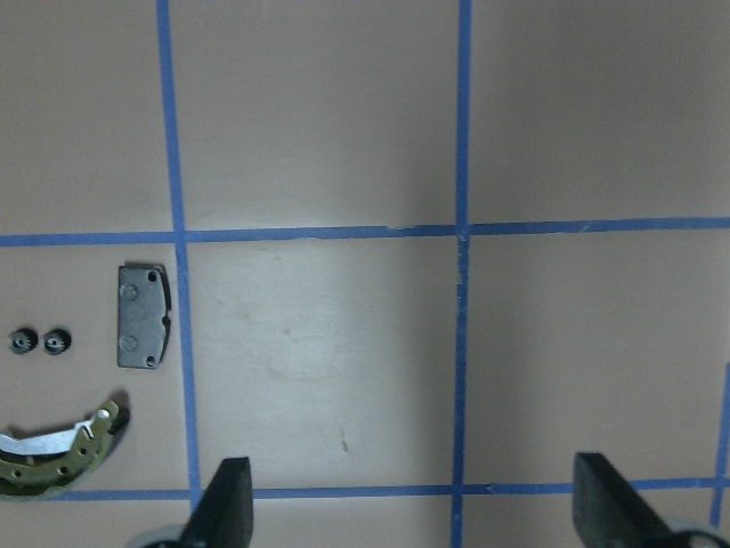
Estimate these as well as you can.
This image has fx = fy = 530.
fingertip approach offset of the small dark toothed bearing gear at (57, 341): 0.29 m.
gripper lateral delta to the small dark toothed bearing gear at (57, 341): Left 0.28 m.
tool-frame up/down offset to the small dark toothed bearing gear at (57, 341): Down 0.03 m.
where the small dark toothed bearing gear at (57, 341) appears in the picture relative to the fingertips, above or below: Above.
